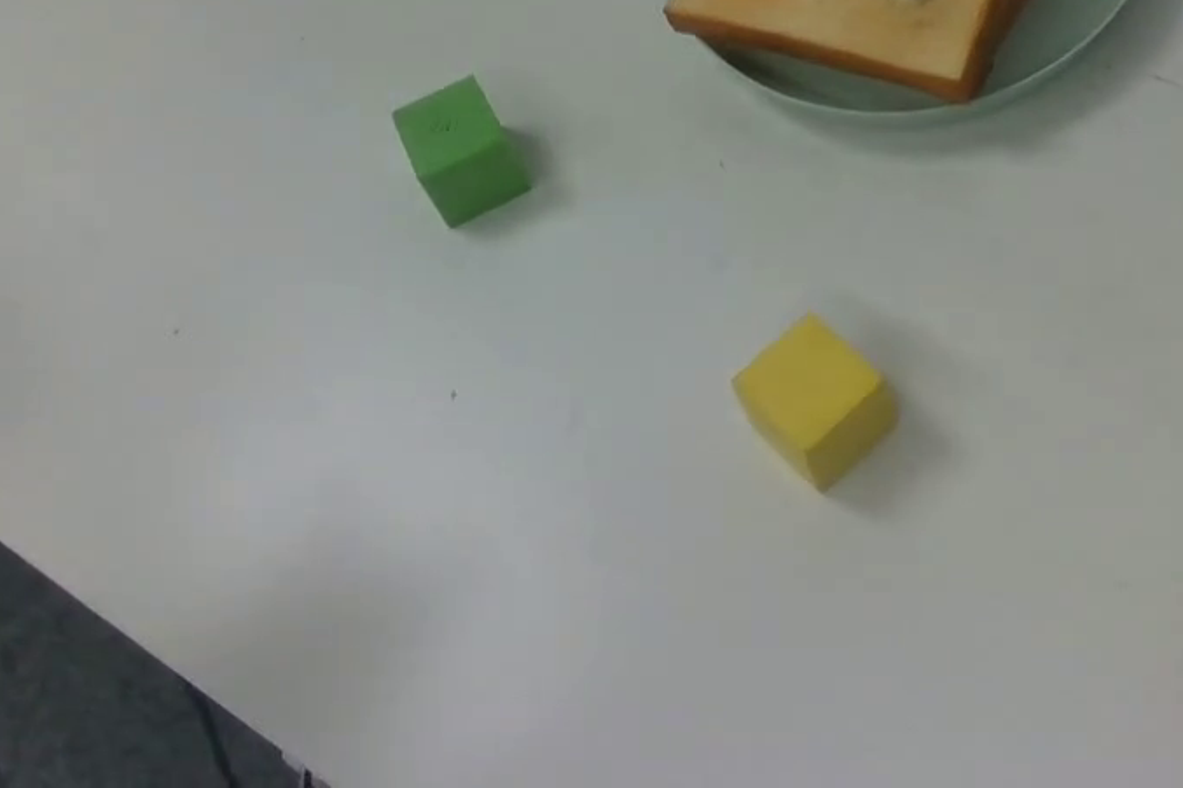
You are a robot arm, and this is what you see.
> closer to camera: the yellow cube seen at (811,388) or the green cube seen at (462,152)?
The yellow cube
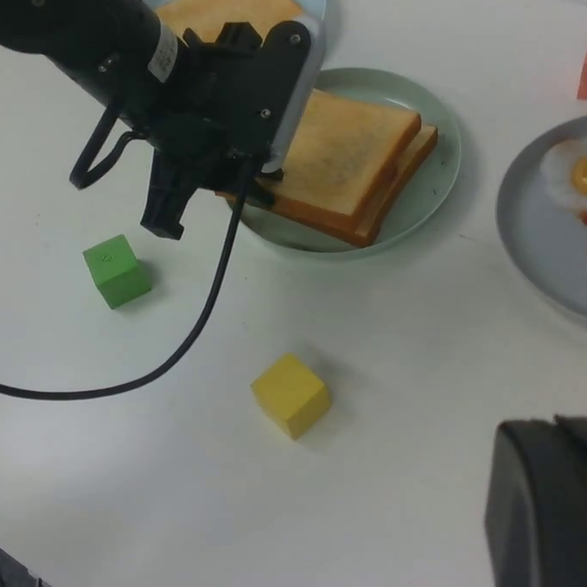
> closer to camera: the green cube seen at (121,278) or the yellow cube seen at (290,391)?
The yellow cube
